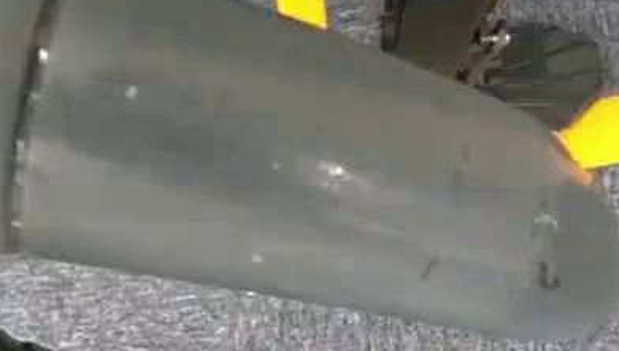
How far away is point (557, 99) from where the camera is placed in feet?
2.02

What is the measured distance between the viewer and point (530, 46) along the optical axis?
2.082ft

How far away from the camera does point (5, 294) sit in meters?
0.97

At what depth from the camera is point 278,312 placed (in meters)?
0.76

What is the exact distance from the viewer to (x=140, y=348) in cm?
84.5

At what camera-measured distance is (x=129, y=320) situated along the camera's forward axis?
0.86 m

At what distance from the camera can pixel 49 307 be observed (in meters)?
0.93

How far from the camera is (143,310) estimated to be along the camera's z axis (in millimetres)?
847

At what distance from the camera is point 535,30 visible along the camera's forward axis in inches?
25.11
